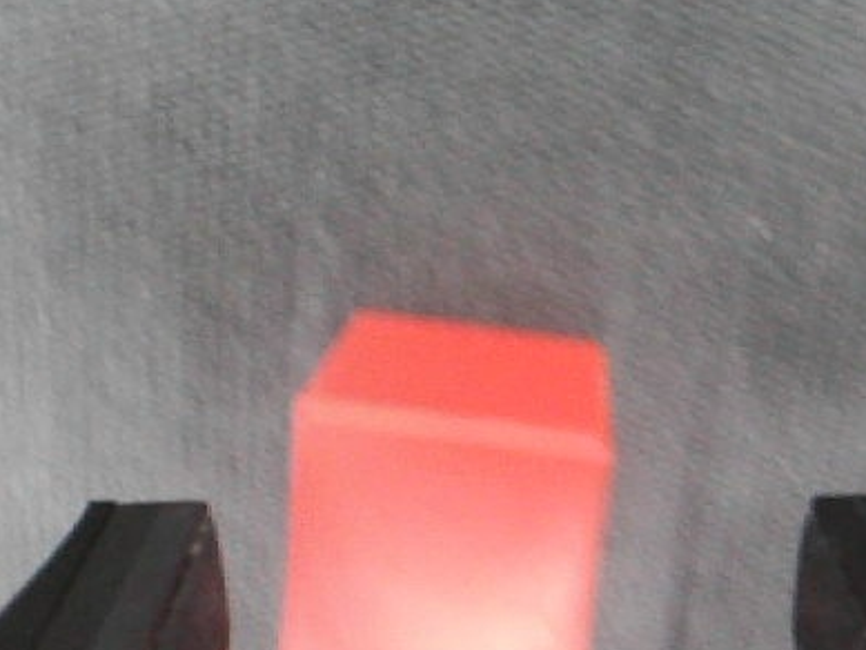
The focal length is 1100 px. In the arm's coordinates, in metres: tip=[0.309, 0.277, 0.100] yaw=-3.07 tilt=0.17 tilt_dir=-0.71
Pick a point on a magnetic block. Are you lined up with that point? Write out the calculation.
Magnetic block: pixel (455, 448)
Where the gripper would land: (498, 544)
Error right in the picture ≈ -0.004 m
Error up in the picture ≈ 0.013 m
Picture right, in the arm's axes = (cos(yaw), sin(yaw)) = (cos(-3.07), sin(-3.07)) = (-0.997, -0.072)
Picture up, in the arm's axes = (-sin(yaw), cos(yaw)) = (0.072, -0.997)
Move = error right * picture right + error up * picture up = -0.004 * (-0.997, -0.072) + 0.013 * (0.072, -0.997) = (0.005, -0.013) m
Goal = tip + move = (0.309, 0.277) + (0.005, -0.013) = (0.314, 0.264) m
Length of the move = sqrt(0.005^2 + (-0.013)^2) = 0.014 m
Lined up (within 0.02 m)? 0.014 < 0.02, so yes
